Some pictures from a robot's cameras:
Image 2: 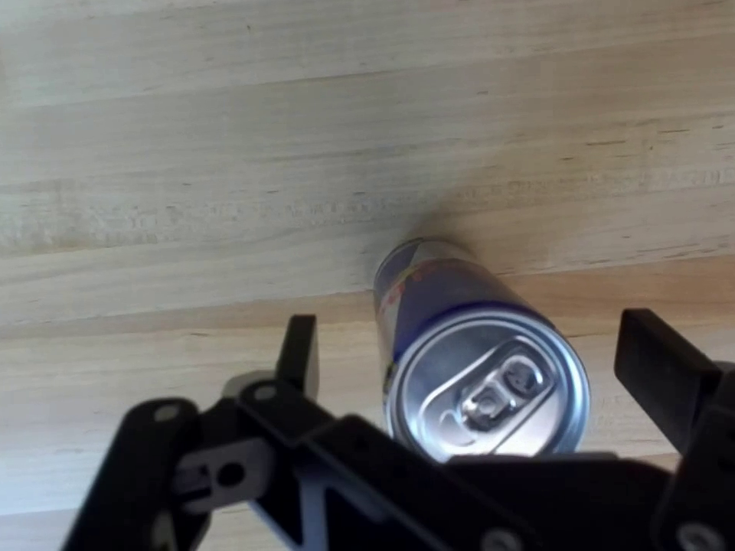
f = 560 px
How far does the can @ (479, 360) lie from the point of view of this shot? 142 millimetres
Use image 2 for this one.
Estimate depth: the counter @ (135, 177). 261 millimetres
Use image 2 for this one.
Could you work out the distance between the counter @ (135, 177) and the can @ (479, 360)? 194 millimetres
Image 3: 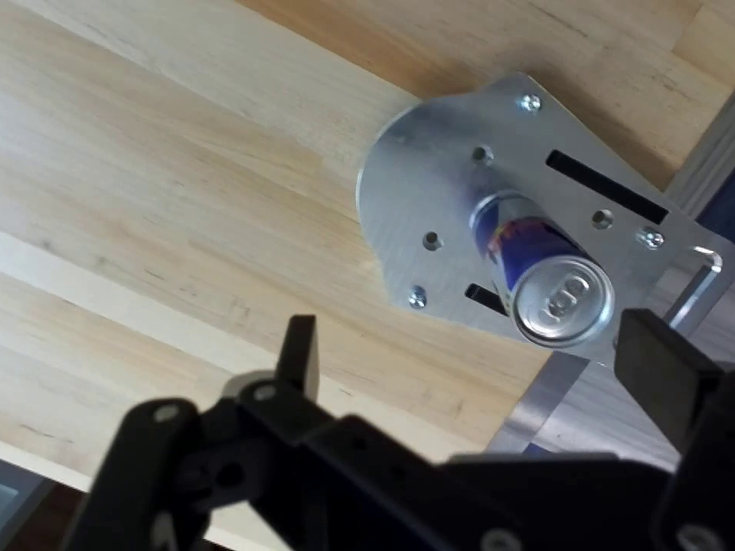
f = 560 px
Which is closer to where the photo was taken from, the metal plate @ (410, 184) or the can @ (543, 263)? the can
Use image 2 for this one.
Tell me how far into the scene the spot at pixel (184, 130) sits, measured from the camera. 257 millimetres
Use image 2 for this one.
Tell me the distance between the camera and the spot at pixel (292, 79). 253 millimetres
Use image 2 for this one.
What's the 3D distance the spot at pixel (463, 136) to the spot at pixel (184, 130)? 129 millimetres
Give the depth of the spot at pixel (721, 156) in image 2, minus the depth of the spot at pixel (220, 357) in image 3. -215 millimetres
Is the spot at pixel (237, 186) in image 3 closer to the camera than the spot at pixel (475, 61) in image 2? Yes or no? no
